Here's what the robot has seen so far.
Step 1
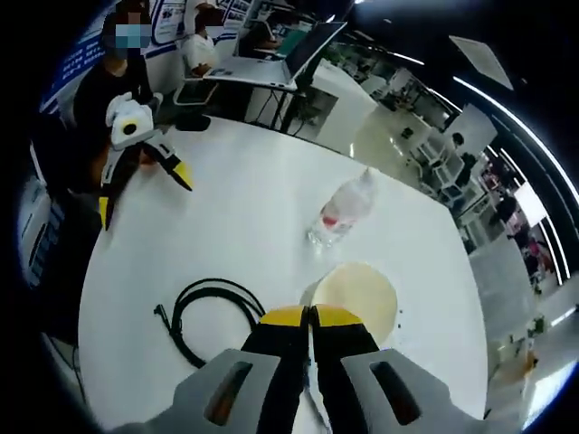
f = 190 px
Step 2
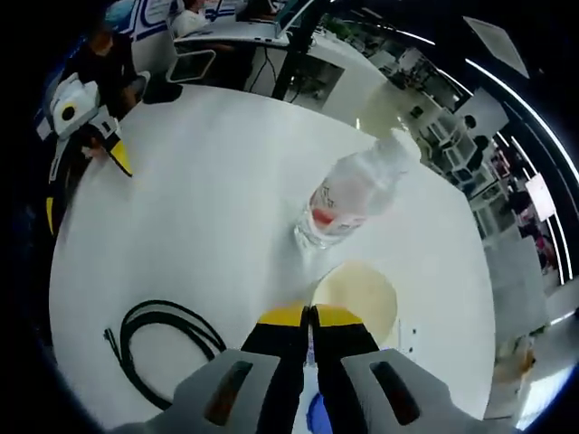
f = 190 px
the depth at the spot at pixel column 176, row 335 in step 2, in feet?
Depth: 0.5 ft.
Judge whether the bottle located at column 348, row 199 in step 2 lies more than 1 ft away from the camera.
Nope.
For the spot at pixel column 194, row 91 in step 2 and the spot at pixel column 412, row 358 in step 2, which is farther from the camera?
The spot at pixel column 194, row 91 in step 2 is deeper.
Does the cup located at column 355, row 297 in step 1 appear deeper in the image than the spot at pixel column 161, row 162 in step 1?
Nope.
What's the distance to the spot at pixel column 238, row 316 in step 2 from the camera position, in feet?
I'd say 0.6 ft.
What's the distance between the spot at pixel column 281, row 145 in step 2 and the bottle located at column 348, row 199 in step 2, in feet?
approx 0.7 ft
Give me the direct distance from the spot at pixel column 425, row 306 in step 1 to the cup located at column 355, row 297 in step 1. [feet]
Looks like 1.3 ft.
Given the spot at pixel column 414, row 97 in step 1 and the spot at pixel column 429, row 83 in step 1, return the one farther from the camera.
The more distant is the spot at pixel column 414, row 97 in step 1.
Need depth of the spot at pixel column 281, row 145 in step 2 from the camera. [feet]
I'd estimate 1.0 ft.
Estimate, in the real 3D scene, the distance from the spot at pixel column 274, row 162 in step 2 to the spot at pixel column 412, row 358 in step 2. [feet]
About 1.3 ft, straight-line.
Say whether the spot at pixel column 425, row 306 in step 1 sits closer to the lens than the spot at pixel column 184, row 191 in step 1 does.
Nope.
